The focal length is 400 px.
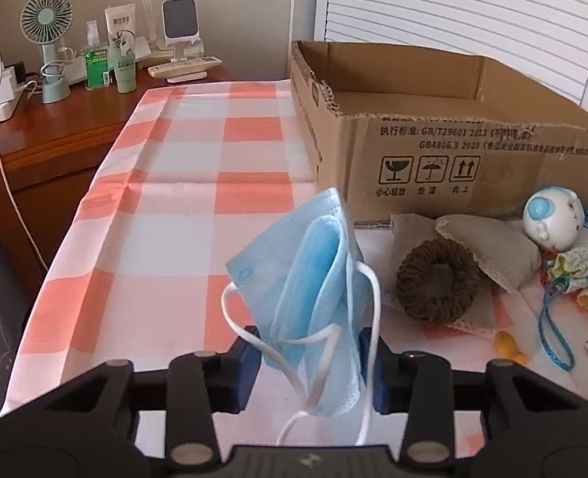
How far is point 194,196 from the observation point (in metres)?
0.272

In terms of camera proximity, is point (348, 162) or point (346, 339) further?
point (348, 162)

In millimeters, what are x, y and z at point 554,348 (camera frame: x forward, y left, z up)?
(175, -138, -59)

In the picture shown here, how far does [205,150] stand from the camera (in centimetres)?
32.6

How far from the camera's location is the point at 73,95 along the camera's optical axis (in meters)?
0.612

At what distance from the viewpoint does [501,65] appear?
0.387 m

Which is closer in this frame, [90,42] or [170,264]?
[170,264]

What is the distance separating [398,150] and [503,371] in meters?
0.160

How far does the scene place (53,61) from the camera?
22.16 inches

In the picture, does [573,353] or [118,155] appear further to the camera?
[118,155]

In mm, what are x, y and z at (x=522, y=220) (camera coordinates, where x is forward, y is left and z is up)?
(263, -168, 13)

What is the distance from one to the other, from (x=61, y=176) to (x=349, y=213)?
1.476 feet

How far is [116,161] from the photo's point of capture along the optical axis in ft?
1.030

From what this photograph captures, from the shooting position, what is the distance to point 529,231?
23.4cm

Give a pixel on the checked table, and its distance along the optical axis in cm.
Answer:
(186, 256), 22.7 cm

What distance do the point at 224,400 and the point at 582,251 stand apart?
0.761ft

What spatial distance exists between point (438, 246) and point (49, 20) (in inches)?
27.81

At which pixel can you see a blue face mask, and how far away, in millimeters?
(309,294), 121 millimeters

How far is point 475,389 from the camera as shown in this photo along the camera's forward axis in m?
0.082
